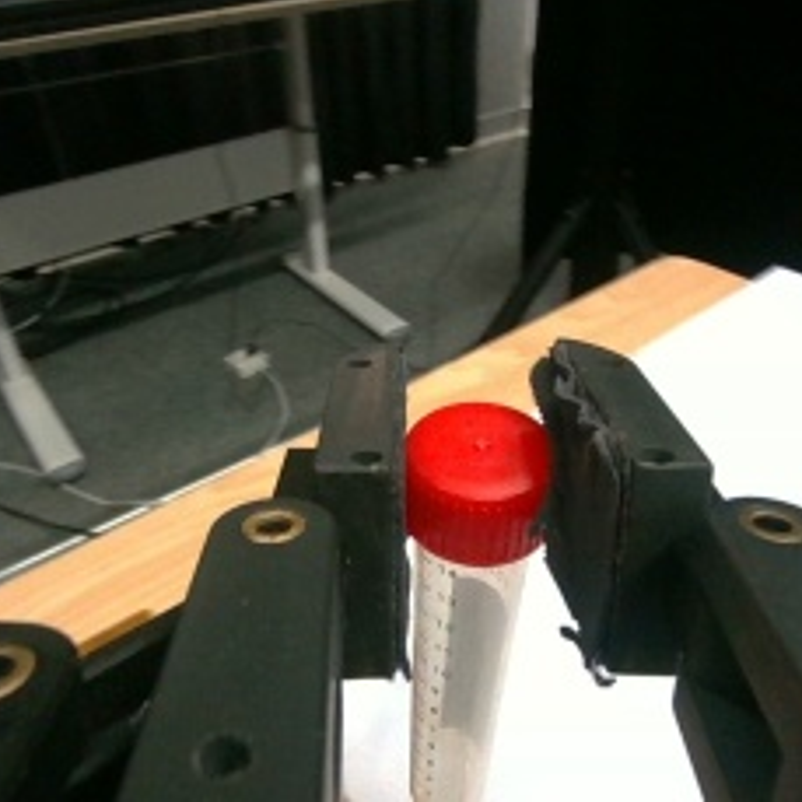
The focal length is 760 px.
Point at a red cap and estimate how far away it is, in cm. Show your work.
Position in the image: (474, 443)
Endpoints: (478, 404), (478, 565)
Size in the image = 565 - 404 = 161 px
Real size: about 2.1 cm
Depth = focal length * real size / size in the image = 760 * 2.1 / 161 = 9.9 cm
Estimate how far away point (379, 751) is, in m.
0.304
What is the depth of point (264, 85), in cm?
201.3
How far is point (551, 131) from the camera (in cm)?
148.2
